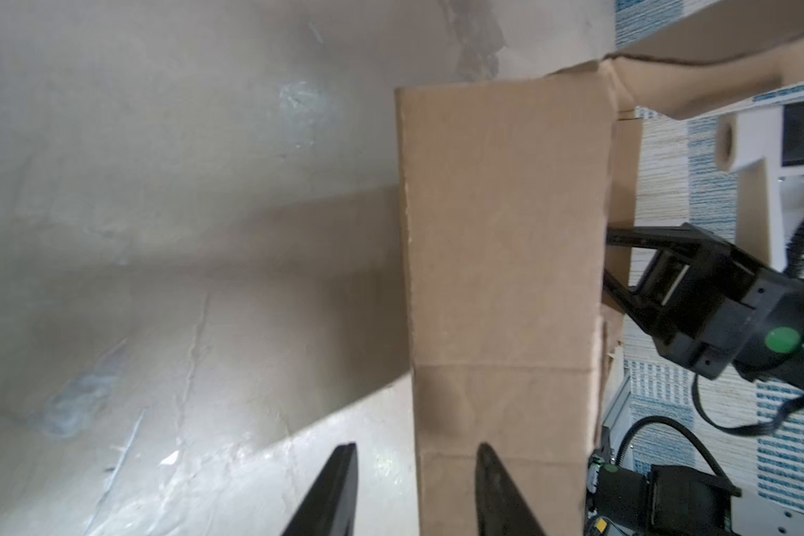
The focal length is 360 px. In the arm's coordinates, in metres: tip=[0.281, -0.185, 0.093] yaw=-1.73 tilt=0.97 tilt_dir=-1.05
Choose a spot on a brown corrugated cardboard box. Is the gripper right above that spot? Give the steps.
Brown corrugated cardboard box: at (516, 156)
Where the gripper would land: (263, 404)
Error right in the picture ≈ 0.006 m
Error up in the picture ≈ 0.074 m
Picture right, in the arm's axes = (cos(yaw), sin(yaw)) = (cos(-1.73), sin(-1.73)) = (-0.159, -0.987)
Picture up, in the arm's axes = (-sin(yaw), cos(yaw)) = (0.987, -0.159)
Move = error right · picture right + error up · picture up = 0.006 · (-0.159, -0.987) + 0.074 · (0.987, -0.159) = (0.072, -0.018) m
Target = tip + move = (0.281, -0.185) + (0.072, -0.018) = (0.353, -0.203) m
Length of the move = √(0.072² + (-0.018)²) = 0.074 m
Lined up (within 0.02 m)? 0.074 ≥ 0.02, so no
